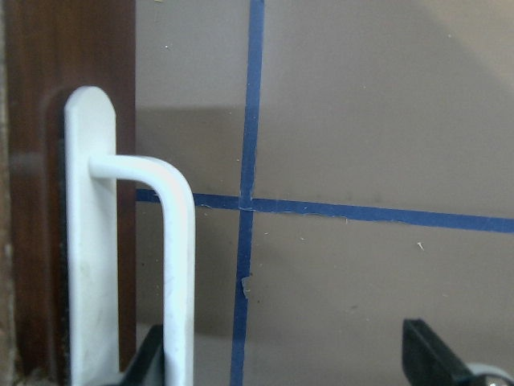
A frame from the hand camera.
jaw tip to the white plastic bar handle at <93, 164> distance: 10.2 centimeters
